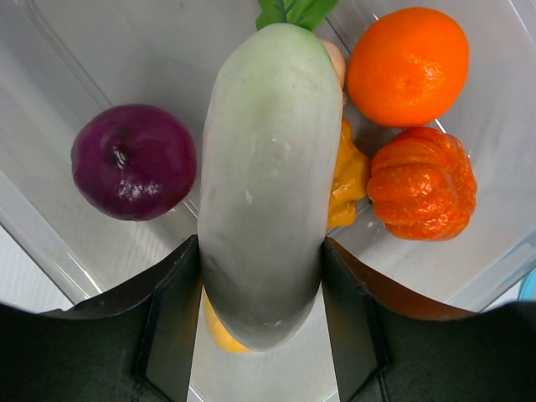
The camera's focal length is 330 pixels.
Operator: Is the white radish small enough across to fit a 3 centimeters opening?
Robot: no
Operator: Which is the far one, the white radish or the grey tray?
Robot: the grey tray
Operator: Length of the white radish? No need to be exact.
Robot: ~12 centimeters
